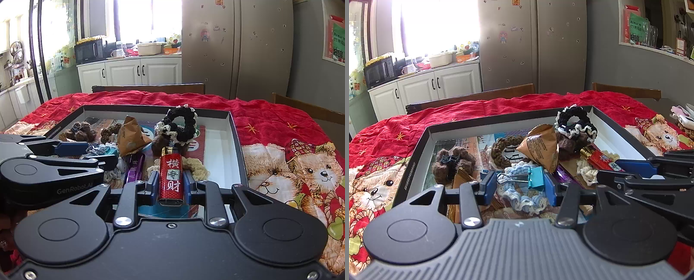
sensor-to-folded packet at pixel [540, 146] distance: 179 mm
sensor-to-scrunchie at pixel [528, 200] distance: 148 mm
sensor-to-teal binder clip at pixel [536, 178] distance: 159 mm
